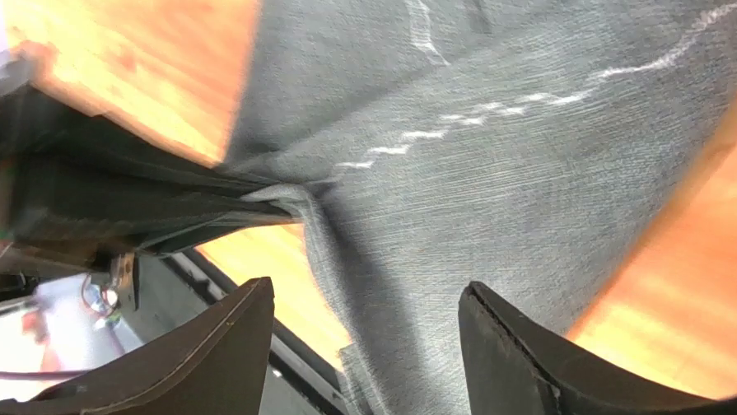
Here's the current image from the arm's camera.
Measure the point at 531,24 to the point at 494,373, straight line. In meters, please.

The straight-line distance between the point at 531,24 and the point at 494,373 is 0.122 m.

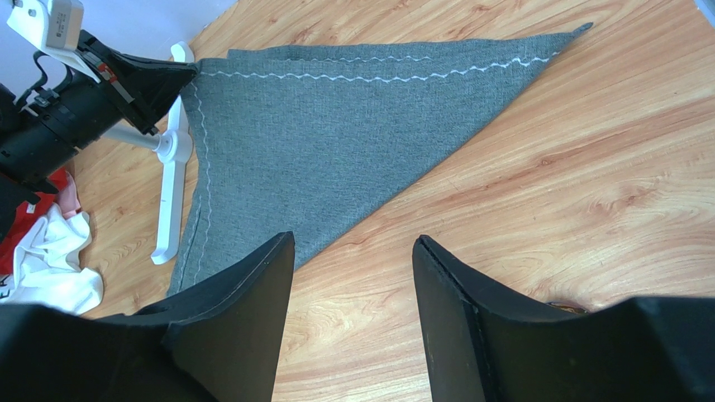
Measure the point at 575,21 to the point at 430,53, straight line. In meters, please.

The straight-line distance between the point at 575,21 and the point at 430,53 is 0.138 m.

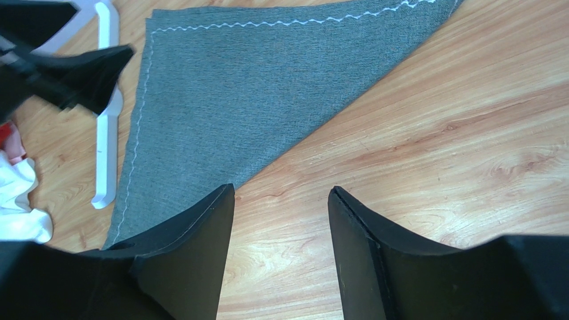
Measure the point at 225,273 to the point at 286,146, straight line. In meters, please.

The straight-line distance between the point at 225,273 and the point at 286,146 is 0.193 m.

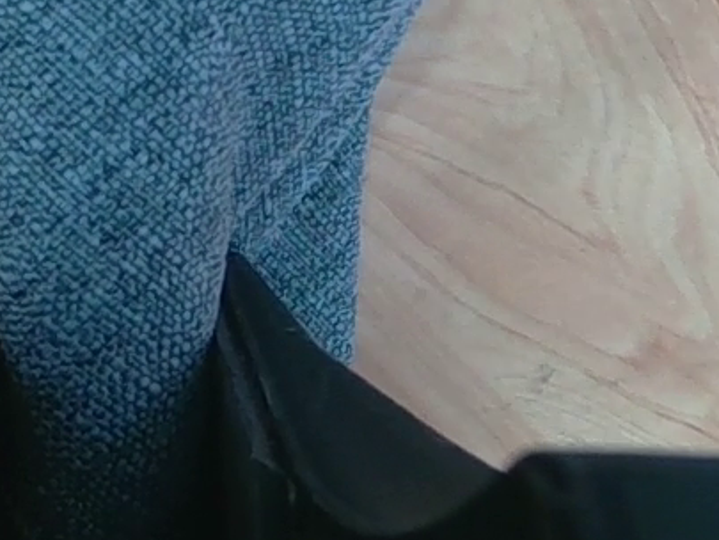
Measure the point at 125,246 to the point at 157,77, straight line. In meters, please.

The straight-line distance between the point at 125,246 and the point at 157,77 is 0.016 m.

